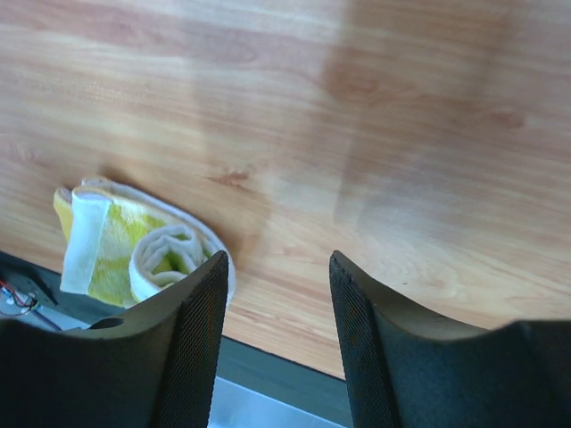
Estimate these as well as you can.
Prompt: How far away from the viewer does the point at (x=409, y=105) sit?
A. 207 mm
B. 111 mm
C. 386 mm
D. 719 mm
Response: B. 111 mm

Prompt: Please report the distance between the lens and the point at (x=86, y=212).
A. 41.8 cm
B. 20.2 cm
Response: B. 20.2 cm

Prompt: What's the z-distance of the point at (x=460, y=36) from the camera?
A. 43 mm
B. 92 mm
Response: B. 92 mm

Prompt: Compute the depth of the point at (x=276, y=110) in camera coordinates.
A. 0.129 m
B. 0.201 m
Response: A. 0.129 m

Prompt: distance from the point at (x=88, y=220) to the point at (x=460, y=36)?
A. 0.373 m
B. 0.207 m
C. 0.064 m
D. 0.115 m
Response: B. 0.207 m

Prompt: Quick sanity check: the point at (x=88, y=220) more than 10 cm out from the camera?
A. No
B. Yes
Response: B. Yes

